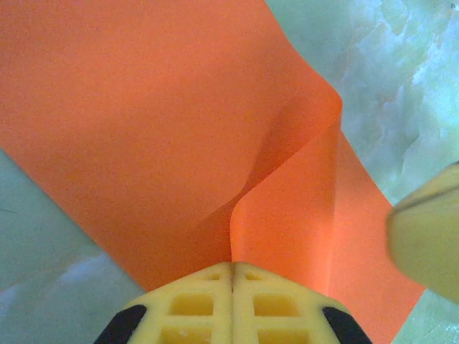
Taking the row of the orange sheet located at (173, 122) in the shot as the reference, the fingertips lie below it.
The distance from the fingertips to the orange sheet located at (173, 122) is 2 in.
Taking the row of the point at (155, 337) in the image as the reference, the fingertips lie above it.
